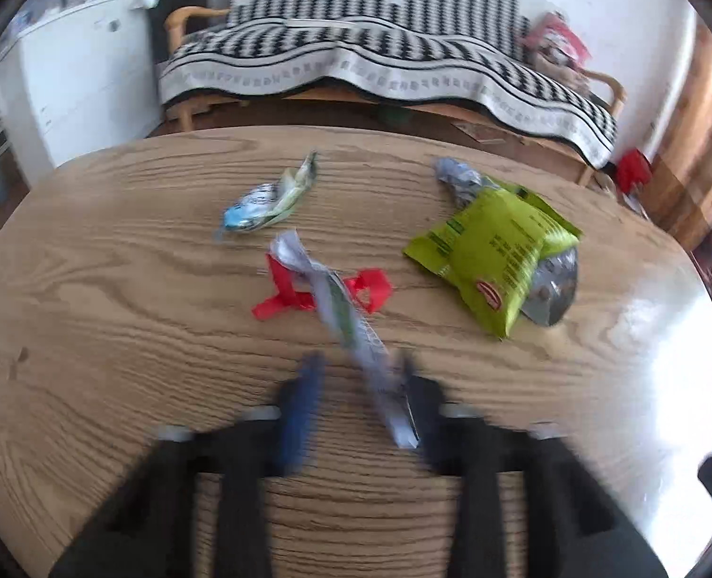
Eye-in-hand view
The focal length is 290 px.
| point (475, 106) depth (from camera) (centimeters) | 69.8 |
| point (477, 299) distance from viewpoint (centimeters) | 14.9 |
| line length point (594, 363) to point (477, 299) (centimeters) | 10.5 |
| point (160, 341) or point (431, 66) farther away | point (431, 66) |
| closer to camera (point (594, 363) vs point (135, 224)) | point (594, 363) |
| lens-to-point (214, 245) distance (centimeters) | 16.8 |
